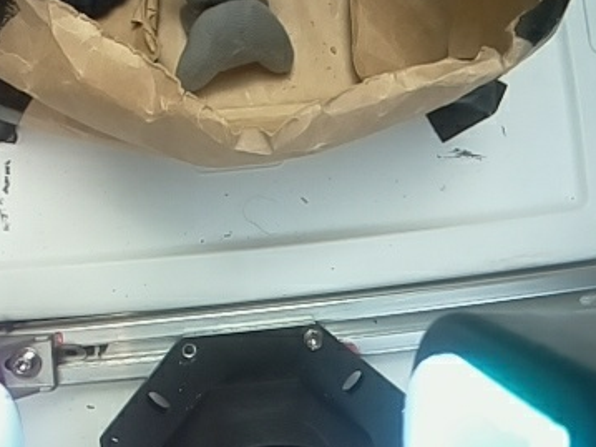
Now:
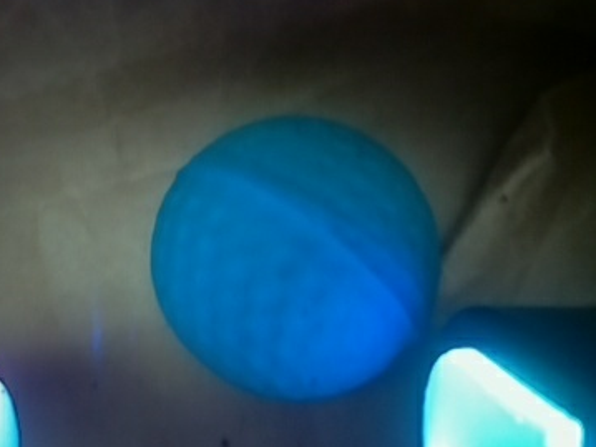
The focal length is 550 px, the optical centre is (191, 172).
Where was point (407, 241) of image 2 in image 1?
out of view
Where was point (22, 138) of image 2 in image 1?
out of view
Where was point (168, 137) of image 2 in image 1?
out of view
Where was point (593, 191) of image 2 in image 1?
out of view
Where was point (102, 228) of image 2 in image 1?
out of view
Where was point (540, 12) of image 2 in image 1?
out of view
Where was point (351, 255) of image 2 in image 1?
out of view
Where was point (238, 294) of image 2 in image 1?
out of view
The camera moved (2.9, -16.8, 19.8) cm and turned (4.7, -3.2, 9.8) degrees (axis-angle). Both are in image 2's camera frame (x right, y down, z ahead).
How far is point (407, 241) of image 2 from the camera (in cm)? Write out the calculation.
Match in image 1: out of view, so can't triangulate
Depth by eye ≈ 6.6 cm
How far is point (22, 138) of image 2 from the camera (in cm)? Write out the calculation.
Match in image 1: out of view, so can't triangulate
Depth by eye ≈ 10.2 cm
